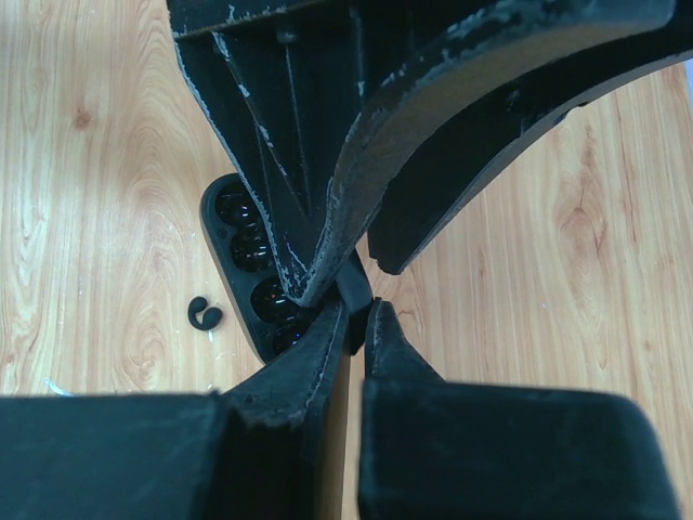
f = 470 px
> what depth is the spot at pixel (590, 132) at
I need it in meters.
approximately 0.449 m
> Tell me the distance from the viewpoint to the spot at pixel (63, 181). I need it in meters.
approximately 0.367 m
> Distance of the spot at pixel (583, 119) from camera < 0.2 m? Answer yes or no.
no
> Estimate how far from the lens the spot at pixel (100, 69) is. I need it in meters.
approximately 0.385 m
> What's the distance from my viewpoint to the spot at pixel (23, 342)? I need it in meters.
approximately 0.347 m
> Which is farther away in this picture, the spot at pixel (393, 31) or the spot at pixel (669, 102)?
the spot at pixel (669, 102)
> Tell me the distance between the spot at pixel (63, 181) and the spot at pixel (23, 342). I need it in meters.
approximately 0.123 m
